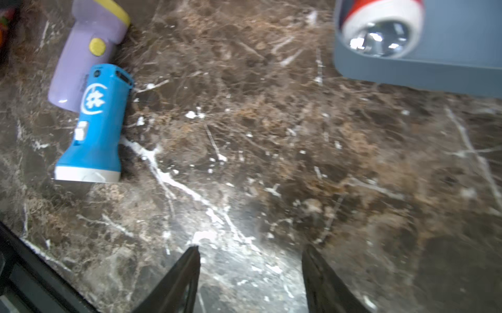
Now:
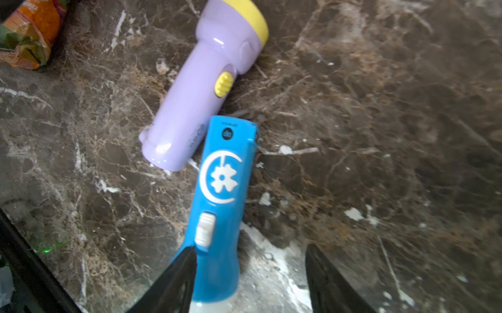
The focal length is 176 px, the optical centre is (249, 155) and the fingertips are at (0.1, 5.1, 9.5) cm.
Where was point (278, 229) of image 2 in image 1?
[149, 138]
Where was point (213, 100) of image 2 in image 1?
[92, 58]
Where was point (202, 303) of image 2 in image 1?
[71, 166]
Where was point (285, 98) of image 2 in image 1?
[148, 54]
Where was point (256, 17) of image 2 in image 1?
[106, 1]
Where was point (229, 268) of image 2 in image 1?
[102, 156]
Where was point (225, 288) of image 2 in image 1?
[95, 164]
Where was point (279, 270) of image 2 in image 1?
[151, 165]
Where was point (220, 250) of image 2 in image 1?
[93, 142]
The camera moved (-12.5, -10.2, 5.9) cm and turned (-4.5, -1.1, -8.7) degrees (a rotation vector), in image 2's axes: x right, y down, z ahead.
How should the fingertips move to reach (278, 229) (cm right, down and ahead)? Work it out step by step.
Match in image 1: (149, 138)
Lens distortion: small
Corrected for the turn = (149, 138) rotated by (4.5, 1.1, 8.7) degrees = (157, 109)
Disparity in x = 157 - 278 = -121 px
Pixels from centre = 157 - 249 = -92 px
Depth = (focal length · move right - pixels from centre · move ahead) / disparity = (176 · (-12.5) - (-92) · 5.9) / (-121) = (-2200 - (-542.8)) / (-121) = -1657.2 / (-121) = 13.7 cm
Right of the camera ≈ 2.2 cm
Down from the camera ≈ 5.4 cm
Offset = (right, down, depth) - fingertips = (2.2, 5.4, 13.7) - (0.1, 5.1, 9.5) = (2.1, 0.3, 4.2) cm
If I closed now, would that point be between the fingertips? no
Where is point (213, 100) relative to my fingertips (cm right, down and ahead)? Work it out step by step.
Match in image 1: (92, 58)
Lens distortion: small
Corrected for the turn = (92, 58) rotated by (4.5, 1.1, 8.7) degrees = (108, 17)
Disparity in x = 108 - 213 = -105 px
Pixels from centre = 108 - 249 = -141 px
Depth = (focal length · move right - pixels from centre · move ahead) / disparity = (176 · (-12.5) - (-141) · 5.9) / (-105) = (-2200 - (-831.9)) / (-105) = -1368.1 / (-105) = 13.0 cm
Right of the camera ≈ -2.7 cm
Down from the camera ≈ -3.8 cm
Offset = (right, down, depth) - fingertips = (-2.7, -3.8, 13.0) - (0.1, 5.1, 9.5) = (-2.8, -8.9, 3.5) cm
If I closed now, would that point be between the fingertips? no
